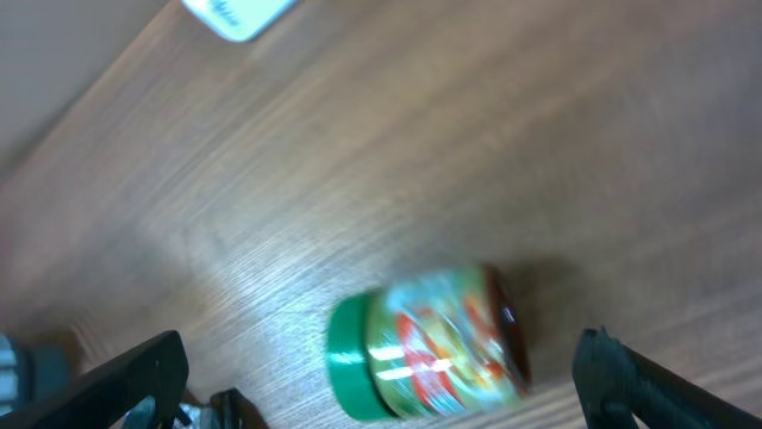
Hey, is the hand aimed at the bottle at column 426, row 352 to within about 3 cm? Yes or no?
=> no
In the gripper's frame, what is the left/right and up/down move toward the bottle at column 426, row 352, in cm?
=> 2.1 to the right and 5.7 down
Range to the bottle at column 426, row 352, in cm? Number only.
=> 17.0
